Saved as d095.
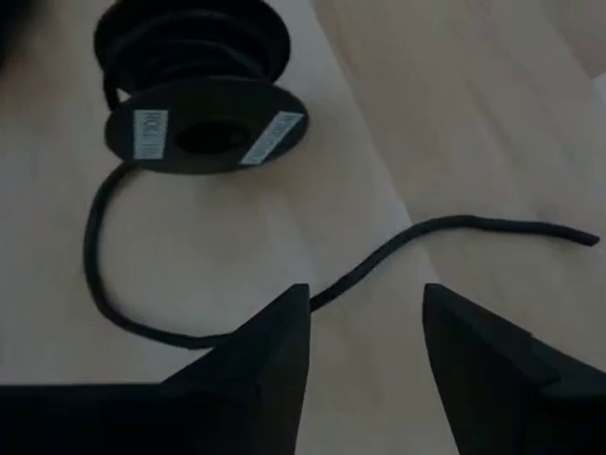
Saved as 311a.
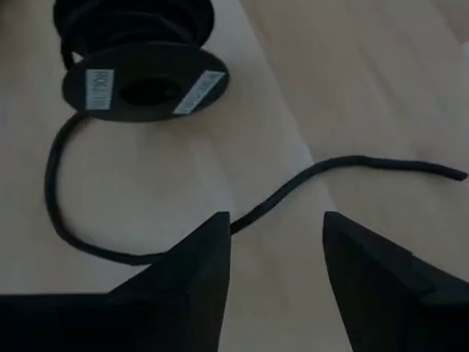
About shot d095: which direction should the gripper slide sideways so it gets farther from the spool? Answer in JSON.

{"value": "right"}

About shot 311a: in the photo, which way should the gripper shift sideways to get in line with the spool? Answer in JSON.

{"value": "left"}

